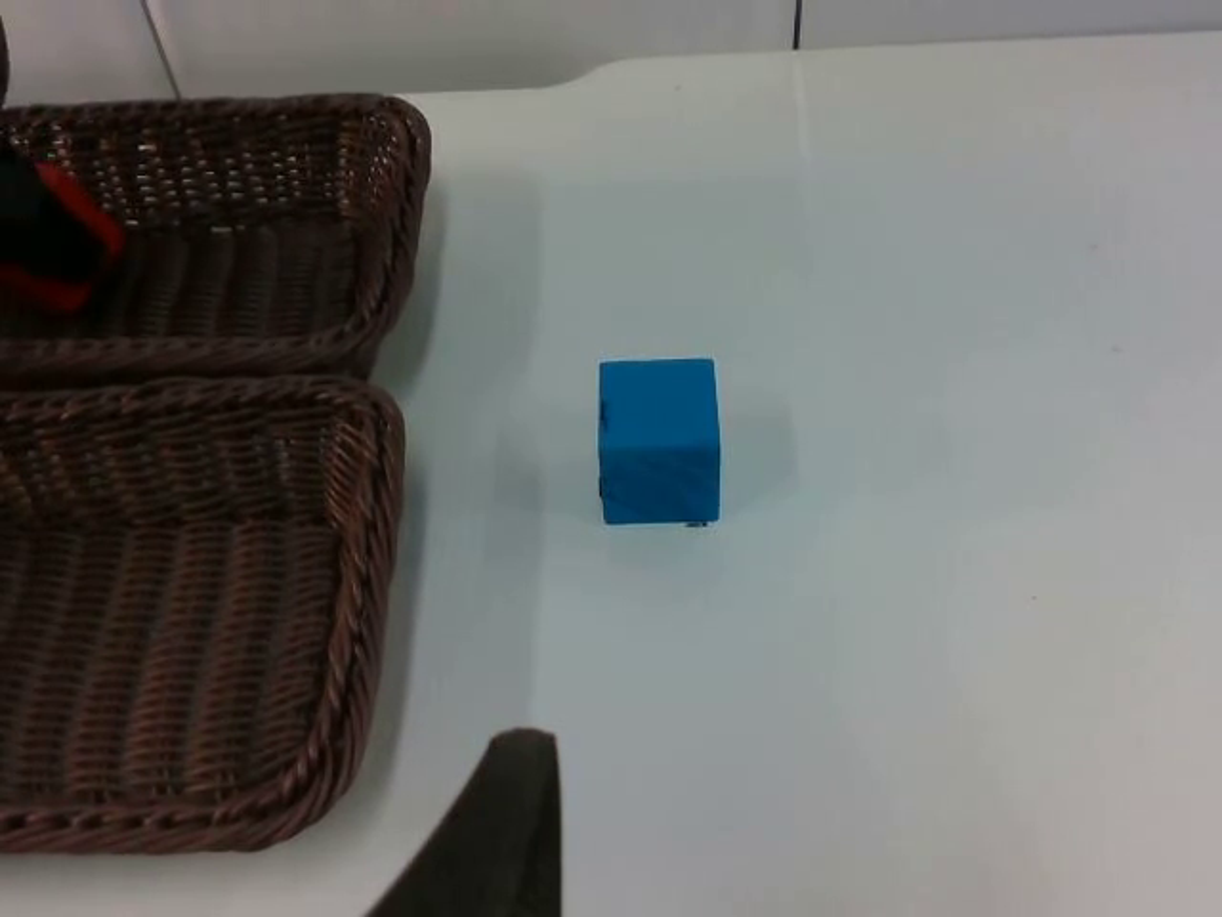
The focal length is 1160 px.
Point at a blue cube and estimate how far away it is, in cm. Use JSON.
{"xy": [659, 440], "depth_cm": 45.2}
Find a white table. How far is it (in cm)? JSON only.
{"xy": [955, 287], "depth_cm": 56.9}
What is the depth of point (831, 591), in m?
0.46
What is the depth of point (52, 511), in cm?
49.0
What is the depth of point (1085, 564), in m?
0.46
